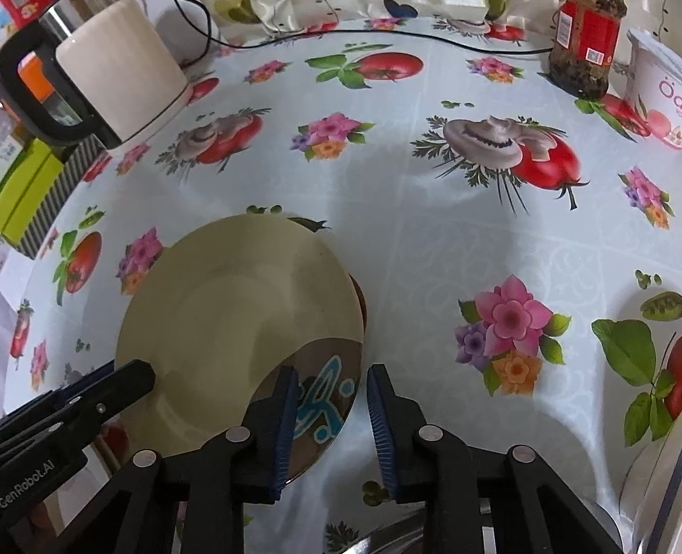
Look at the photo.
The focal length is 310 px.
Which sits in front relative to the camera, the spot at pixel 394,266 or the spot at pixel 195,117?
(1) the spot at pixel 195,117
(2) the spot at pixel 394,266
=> 2
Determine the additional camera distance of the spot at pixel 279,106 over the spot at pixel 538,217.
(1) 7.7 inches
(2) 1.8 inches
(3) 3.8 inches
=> 3
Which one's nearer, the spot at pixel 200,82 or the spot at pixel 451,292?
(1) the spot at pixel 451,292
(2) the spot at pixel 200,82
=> 1
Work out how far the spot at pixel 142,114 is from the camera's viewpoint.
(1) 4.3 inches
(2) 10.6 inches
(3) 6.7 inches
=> 2
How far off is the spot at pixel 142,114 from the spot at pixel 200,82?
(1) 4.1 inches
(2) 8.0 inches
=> 1
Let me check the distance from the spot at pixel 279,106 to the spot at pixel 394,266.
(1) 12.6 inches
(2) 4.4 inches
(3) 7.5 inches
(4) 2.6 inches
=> 3
